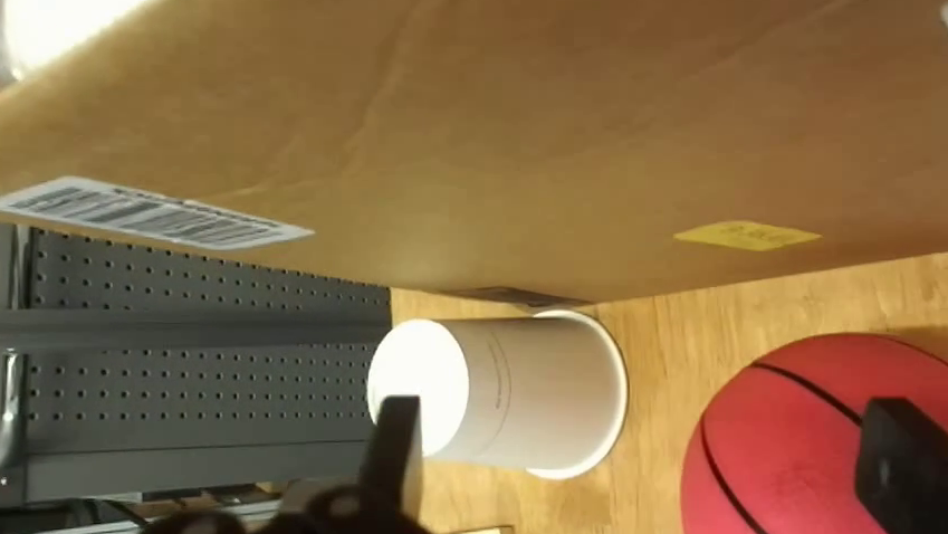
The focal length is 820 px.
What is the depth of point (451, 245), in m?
0.271
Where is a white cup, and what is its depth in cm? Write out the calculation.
Position in the image: (516, 381)
Edge pixels: (497, 320), (497, 465)
Size in the image = 465 - 320 = 145 px
Actual size ≈ 6.6 cm
Distance from the camera = focal length × actual size / size in the image = 820 × 6.6 / 145 = 37.3 cm
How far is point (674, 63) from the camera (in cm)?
14.2
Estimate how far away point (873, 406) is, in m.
0.154
